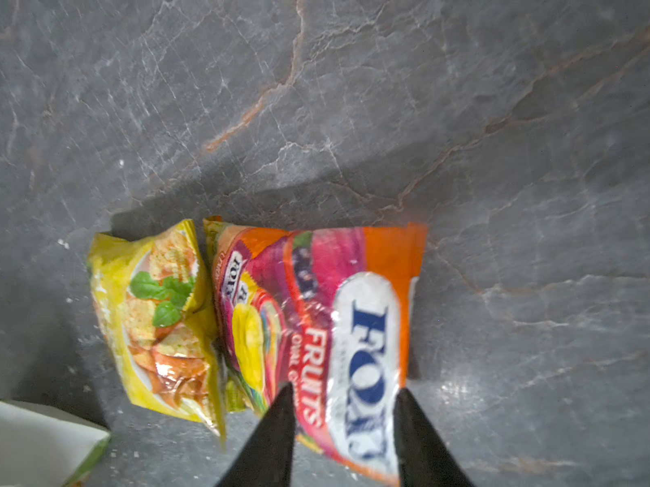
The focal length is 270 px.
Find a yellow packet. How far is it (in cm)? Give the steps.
Location: (152, 296)
Endpoints: (142, 239), (171, 415)
Apparent span = √((171 − 142)² + (415 − 239)²) = 178 px
Physical span ≈ 10.4 cm
Depth = focal length × physical span / apparent span = 270 × 10.4 / 178 = 15.8 cm
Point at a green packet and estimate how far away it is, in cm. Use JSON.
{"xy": [57, 442], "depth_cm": 25.1}
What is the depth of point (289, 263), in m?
0.12
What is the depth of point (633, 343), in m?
0.14
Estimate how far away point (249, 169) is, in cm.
17.9
